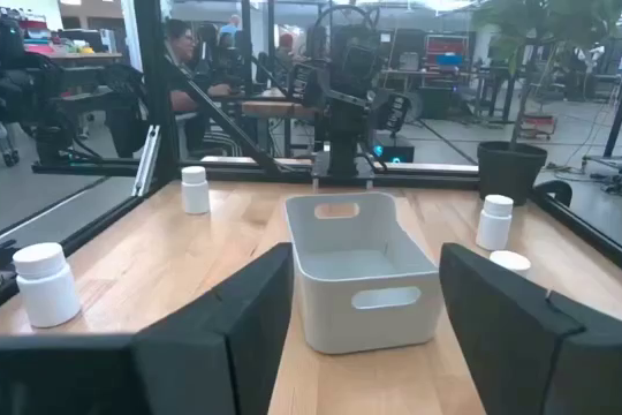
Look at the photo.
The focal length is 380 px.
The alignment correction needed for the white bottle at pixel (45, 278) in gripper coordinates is 27.2 cm left and 12.5 cm down.
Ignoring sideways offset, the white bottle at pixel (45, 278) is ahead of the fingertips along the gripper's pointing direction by 19.7 cm.
